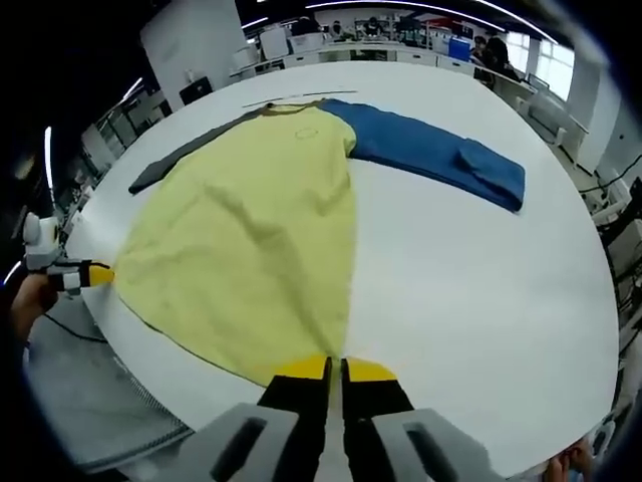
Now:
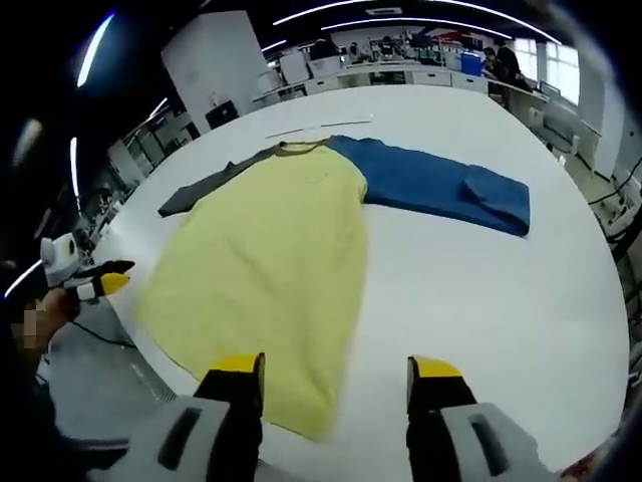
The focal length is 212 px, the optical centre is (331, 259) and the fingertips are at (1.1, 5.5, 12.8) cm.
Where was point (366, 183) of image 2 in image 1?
[356, 140]
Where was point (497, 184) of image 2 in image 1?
[492, 160]
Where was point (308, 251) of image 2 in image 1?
[298, 200]
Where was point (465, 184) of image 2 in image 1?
[460, 155]
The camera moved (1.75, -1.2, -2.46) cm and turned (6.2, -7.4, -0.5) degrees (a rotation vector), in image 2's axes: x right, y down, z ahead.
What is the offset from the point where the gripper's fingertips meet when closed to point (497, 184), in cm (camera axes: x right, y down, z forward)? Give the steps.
In image 1: (492, 160)
Lens distortion: too large to triangulate
Depth ~ 20.0 cm
Right of the camera ~ 21.5 cm
Down from the camera ~ -9.7 cm
Offset = (right, down, depth) - fingertips = (21.5, -9.7, 20.0) - (1.1, 5.5, 12.8) = (20.4, -15.2, 7.2) cm
Would closing now pinch that exact spot? no
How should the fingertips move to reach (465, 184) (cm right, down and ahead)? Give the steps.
In image 1: (460, 155)
Lens distortion: too large to triangulate
Depth ~ 21.0 cm
Right of the camera ~ 16.5 cm
Down from the camera ~ -9.1 cm
Offset = (right, down, depth) - fingertips = (16.5, -9.1, 21.0) - (1.1, 5.5, 12.8) = (15.4, -14.6, 8.2) cm
Would closing now pinch that exact spot? no
